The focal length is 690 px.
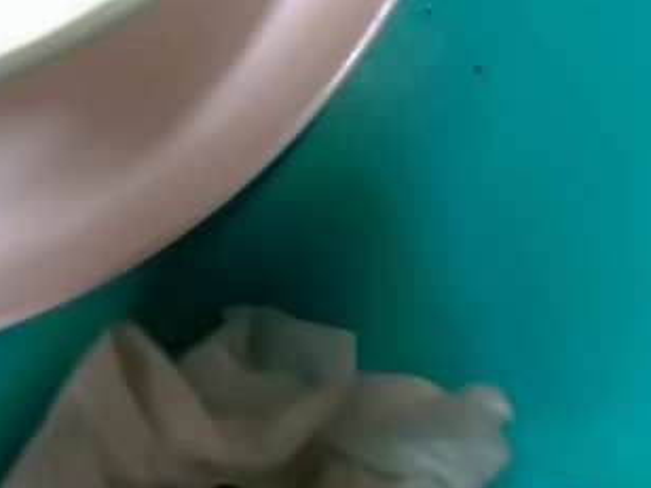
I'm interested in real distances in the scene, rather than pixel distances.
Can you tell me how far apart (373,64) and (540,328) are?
52mm

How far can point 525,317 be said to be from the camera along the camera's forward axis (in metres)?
0.114

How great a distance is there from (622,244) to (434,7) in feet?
0.167

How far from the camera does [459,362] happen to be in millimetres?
114

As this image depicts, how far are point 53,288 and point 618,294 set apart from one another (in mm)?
89

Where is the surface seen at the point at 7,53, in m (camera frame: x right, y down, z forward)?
(-0.042, -0.025, 0.098)

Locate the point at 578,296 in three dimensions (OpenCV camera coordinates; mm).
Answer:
(44, 9, 115)

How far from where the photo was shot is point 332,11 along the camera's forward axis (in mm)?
91

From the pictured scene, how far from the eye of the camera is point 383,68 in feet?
0.358

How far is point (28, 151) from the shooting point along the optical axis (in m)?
0.098

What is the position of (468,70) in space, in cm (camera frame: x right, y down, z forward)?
(2.3, -2.8, 11.0)

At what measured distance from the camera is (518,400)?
11.5 cm

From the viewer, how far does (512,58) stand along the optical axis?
110 millimetres

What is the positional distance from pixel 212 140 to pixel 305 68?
0.051 ft

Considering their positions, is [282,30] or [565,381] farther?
[565,381]

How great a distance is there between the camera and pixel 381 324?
0.369 ft

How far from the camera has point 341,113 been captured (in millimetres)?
109

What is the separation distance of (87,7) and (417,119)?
0.164 feet

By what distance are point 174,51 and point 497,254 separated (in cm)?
5.9
